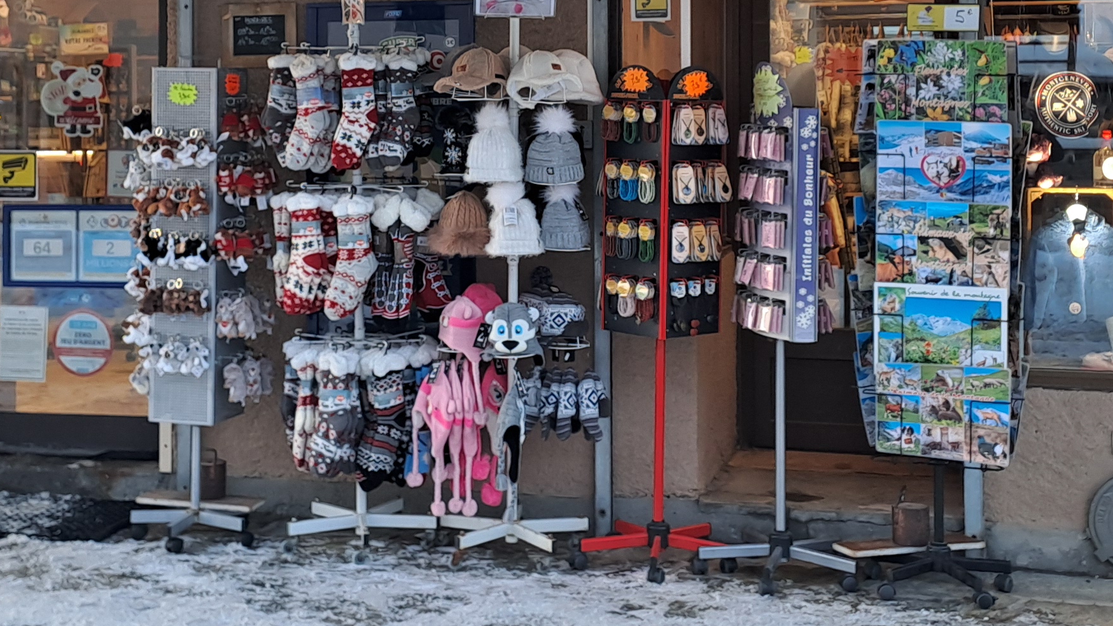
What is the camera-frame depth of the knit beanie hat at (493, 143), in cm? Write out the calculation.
Opposite edges: (493, 102), (493, 183)
Actual size parallel to the image plane ≈ 28.2 cm
Size in pixels = 183 − 102 = 81 px
Focal length ≈ 1630 px
Depth = focal length × actual size ÷ size in pixels = 1630 × 28.2 ÷ 81 = 567.5 cm
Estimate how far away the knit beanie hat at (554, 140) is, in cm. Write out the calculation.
Opposite edges: (554, 105), (554, 184)
Actual size parallel to the image plane ≈ 28.0 cm
Size in pixels = 184 − 105 = 79 px
Depth = focal length × actual size ÷ size in pixels = 1630 × 28.0 ÷ 79 = 577.7 cm
